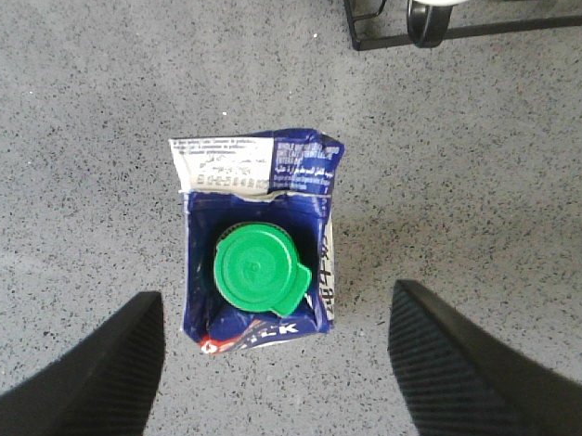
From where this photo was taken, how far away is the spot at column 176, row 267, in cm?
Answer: Somewhere near 36.5 cm.
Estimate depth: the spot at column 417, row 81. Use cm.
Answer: I'd estimate 40.4 cm.
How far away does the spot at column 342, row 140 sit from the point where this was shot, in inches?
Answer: Roughly 15.4 in from the viewpoint.
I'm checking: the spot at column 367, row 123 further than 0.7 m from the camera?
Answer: no
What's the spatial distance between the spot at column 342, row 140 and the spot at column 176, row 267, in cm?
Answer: Around 17.5 cm, point to point.
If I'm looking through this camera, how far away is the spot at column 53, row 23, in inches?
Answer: 16.3 in.
